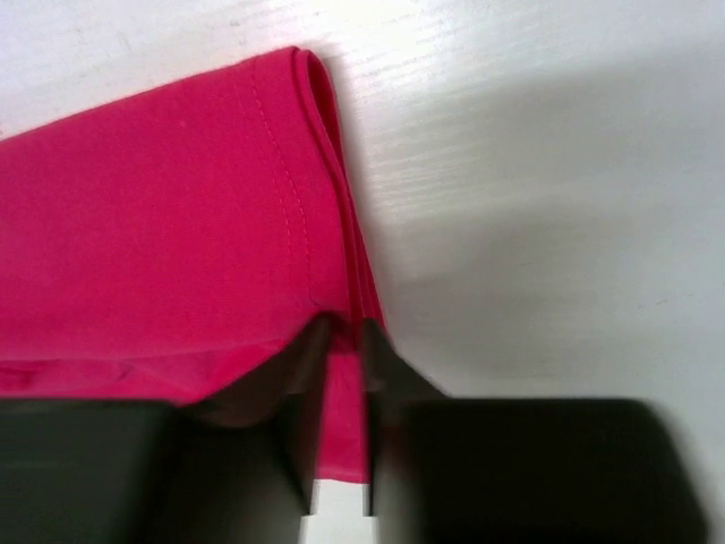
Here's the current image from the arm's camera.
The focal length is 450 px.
The spot at pixel (76, 52) lies at roughly 6.1 inches from the camera.
Along the camera's viewing axis, the spot at pixel (657, 289) is 5.8 inches out.
Depth-wise, of the spot at pixel (399, 32) and the spot at pixel (554, 268), the nearer is the spot at pixel (399, 32).
The camera sees the spot at pixel (434, 265) at a depth of 6.4 inches.
A straight line from the spot at pixel (399, 32) to the spot at pixel (554, 268) would be 3.6 inches long.
The distance from the camera to the spot at pixel (332, 332) comes out to 6.5 inches.
Taking depth into account, the spot at pixel (434, 265) and the spot at pixel (332, 332) are 1.8 inches apart.
